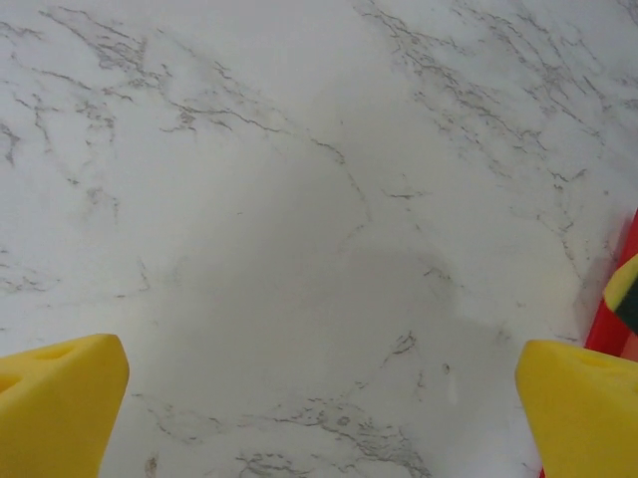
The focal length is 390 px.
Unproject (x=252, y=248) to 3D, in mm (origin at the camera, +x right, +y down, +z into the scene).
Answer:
(-28, 5, 166)

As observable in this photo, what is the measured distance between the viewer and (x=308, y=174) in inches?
6.99

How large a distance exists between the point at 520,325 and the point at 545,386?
0.454 feet

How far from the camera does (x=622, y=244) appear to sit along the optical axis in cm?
23.8

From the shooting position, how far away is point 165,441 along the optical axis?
149mm

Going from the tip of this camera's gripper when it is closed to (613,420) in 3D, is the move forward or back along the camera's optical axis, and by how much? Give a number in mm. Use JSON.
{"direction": "back", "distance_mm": 30}

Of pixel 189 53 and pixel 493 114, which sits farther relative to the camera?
pixel 493 114

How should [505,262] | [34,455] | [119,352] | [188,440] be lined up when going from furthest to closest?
[505,262], [188,440], [119,352], [34,455]

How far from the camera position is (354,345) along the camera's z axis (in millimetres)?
177

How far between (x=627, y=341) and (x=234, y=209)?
0.22 m

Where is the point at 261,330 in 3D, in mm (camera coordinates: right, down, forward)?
(-24, 39, 164)

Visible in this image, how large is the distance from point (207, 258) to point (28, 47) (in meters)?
0.10

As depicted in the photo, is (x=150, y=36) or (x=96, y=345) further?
(x=150, y=36)

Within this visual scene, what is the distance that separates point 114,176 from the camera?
15.2cm

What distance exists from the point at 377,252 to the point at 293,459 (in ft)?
0.32

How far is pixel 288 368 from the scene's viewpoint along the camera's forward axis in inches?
6.54

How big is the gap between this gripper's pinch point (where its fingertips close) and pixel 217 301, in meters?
0.08

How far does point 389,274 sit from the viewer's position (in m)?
0.19

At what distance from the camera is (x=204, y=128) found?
0.17 meters

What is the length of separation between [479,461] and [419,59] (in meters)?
0.21

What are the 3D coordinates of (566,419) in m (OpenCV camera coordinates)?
(0.050, 0.036, 0.077)

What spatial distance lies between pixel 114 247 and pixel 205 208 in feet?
0.12

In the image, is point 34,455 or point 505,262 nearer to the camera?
point 34,455

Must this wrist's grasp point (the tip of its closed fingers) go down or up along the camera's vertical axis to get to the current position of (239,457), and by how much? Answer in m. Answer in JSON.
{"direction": "down", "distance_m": 0.059}

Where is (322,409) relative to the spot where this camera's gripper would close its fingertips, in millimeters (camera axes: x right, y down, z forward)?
(1, 45, 74)

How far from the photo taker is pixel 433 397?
18.7cm

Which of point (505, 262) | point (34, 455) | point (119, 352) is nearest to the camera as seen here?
point (34, 455)
